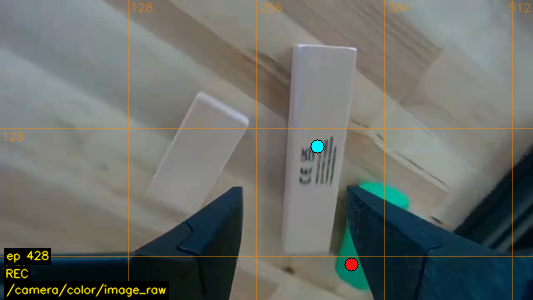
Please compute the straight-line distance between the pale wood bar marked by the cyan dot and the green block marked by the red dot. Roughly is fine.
I get 81 millimeters.
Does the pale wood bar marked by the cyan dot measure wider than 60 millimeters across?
No
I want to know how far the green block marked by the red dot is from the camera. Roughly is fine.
172 millimeters or so.
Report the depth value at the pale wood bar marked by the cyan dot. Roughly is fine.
Somewhere near 154 millimeters.
